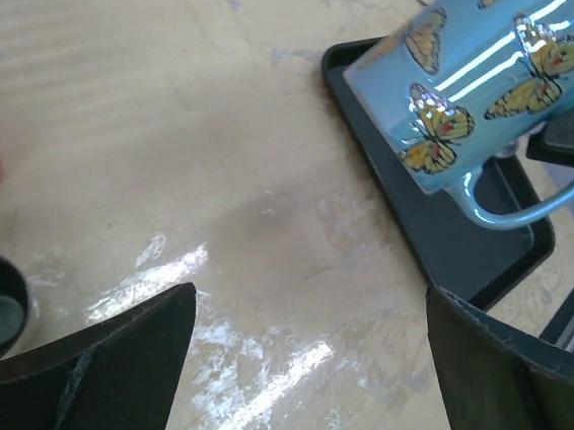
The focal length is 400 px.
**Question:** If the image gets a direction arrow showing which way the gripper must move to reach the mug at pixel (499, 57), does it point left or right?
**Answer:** right

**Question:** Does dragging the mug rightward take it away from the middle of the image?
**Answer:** yes

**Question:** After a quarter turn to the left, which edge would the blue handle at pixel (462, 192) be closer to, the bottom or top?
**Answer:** top

